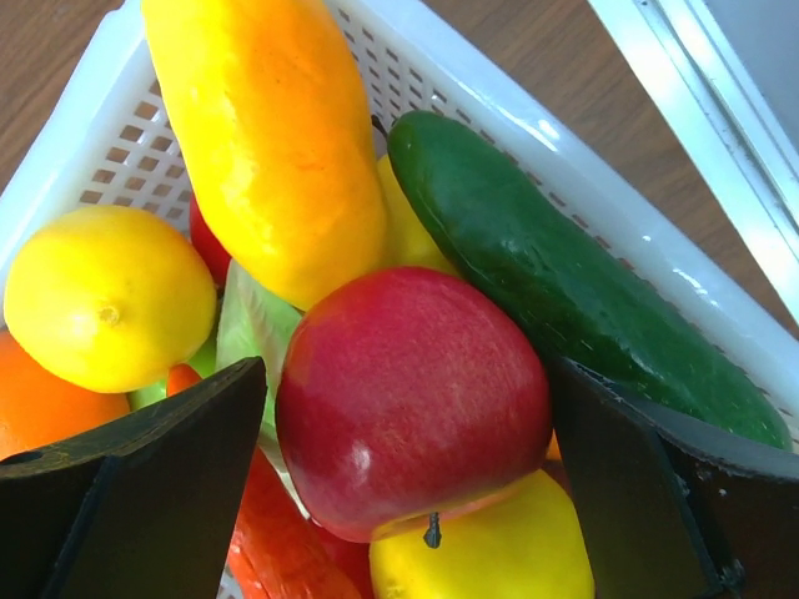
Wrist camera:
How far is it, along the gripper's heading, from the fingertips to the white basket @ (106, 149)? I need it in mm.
76 mm.
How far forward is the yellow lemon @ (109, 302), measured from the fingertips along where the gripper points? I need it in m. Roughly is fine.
0.01 m.
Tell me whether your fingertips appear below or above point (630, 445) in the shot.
Above.
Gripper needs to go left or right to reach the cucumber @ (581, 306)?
Right.
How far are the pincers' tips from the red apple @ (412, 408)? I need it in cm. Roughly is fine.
4 cm.
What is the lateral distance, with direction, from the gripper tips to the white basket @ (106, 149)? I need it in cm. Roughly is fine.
11 cm left.
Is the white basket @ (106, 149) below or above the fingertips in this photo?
Above.
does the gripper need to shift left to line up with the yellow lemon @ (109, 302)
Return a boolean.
True
